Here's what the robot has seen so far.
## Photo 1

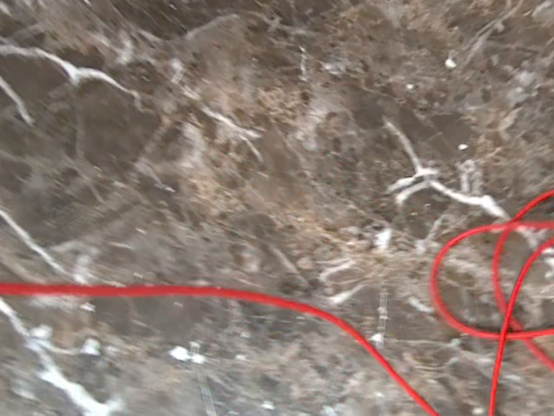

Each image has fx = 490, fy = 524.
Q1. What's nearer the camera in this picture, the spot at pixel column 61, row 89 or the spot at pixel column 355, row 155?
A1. the spot at pixel column 355, row 155

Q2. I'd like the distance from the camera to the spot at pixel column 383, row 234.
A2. 31.0 cm

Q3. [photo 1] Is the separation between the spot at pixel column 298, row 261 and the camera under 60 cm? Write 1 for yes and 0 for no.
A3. 1

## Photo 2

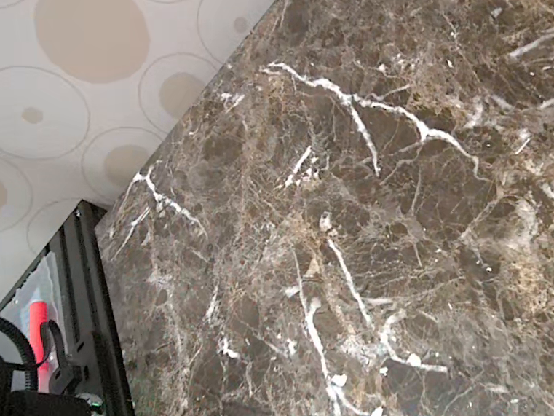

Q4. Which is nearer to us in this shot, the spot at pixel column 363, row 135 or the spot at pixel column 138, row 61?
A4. the spot at pixel column 363, row 135

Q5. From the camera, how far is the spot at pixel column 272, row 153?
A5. 48.3 cm

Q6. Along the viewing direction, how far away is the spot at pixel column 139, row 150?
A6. 71.9 cm

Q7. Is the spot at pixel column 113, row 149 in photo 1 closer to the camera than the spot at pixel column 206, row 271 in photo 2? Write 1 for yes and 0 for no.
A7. 1

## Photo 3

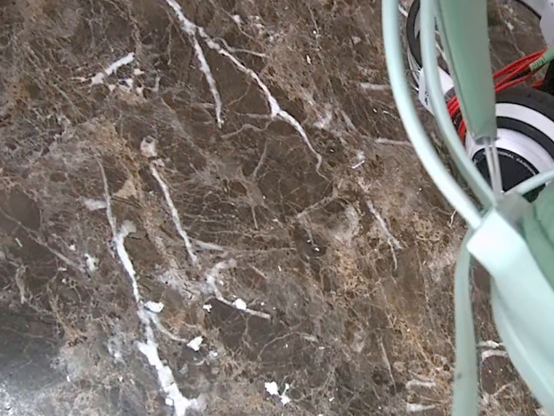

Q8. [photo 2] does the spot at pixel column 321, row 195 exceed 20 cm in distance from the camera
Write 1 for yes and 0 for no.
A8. 1

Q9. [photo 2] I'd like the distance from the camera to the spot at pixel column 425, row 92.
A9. 37.0 cm

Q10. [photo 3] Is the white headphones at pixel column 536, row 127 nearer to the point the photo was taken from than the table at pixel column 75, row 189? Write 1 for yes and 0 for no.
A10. 1

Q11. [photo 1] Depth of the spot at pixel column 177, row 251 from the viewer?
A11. 36.5 cm

